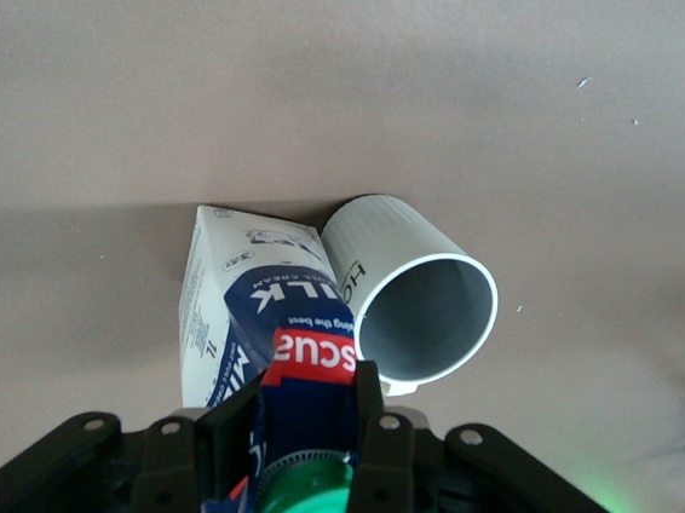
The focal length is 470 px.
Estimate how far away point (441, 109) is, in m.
0.30
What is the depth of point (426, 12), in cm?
27.8
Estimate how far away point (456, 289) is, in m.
0.28
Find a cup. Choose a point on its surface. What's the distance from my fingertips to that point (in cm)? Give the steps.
Where the fingertips would meet: pixel (316, 405), depth ~ 16.4 cm
Cup: pixel (421, 300), depth ~ 31.1 cm
Forward = object depth - fingertip depth = 31.1 - 16.4 = 14.7 cm
Right of the fingertips ~ 6.0 cm
Down from the fingertips ~ -1.4 cm
Total distance = sqrt(forward**2 + right**2 + down**2) = sqrt(14.7**2 + 6.0**2 + (-1.4)**2) = 15.9 cm
